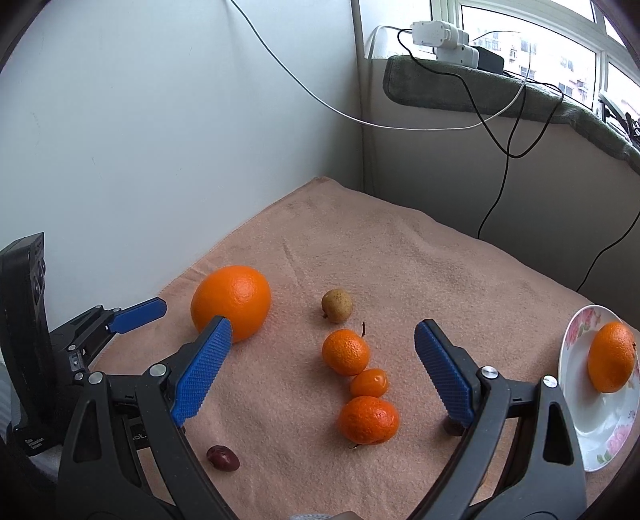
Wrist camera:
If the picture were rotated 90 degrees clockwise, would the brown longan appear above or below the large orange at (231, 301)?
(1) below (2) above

(1) below

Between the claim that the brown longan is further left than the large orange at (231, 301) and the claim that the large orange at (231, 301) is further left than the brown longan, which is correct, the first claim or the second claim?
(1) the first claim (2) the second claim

(2) the second claim

